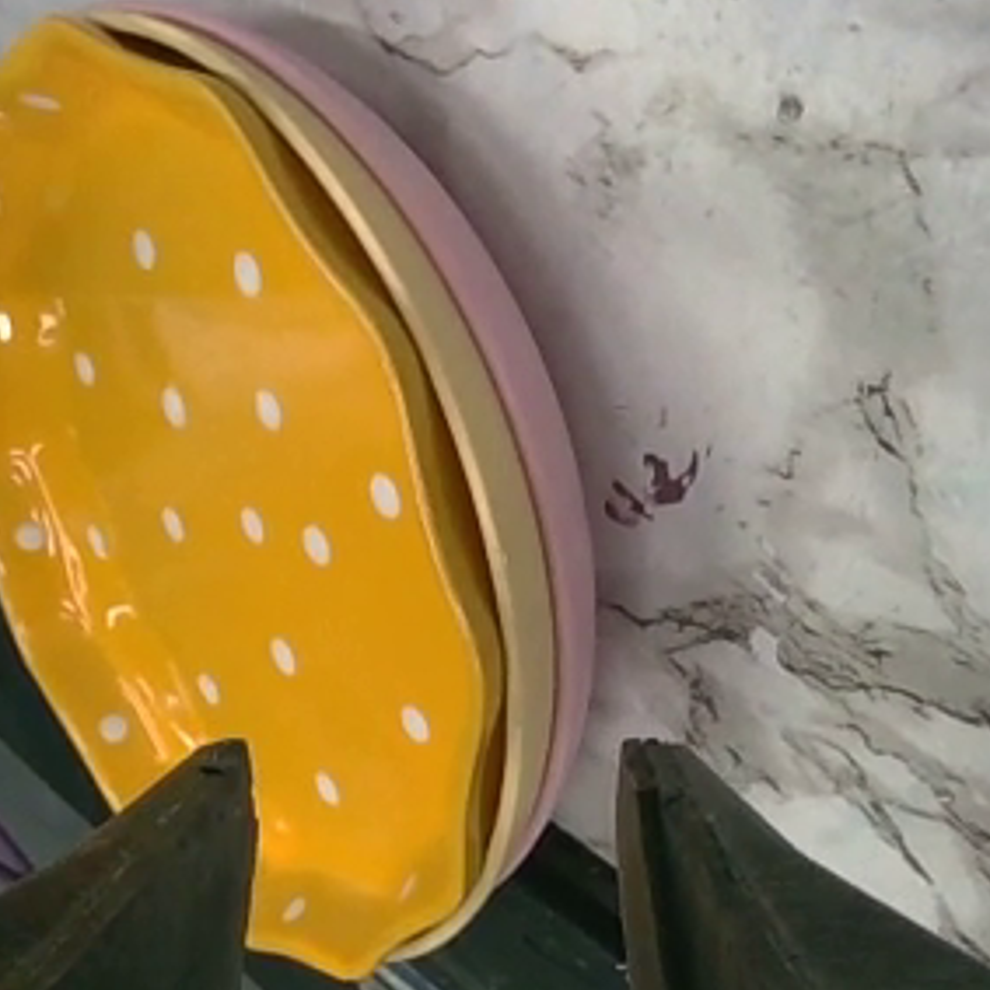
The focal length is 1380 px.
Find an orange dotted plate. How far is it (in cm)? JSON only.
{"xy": [211, 474], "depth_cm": 28.3}
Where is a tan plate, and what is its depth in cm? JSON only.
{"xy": [397, 253], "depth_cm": 20.5}
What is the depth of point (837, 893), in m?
0.096
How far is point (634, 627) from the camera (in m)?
0.260
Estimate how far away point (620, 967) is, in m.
0.306
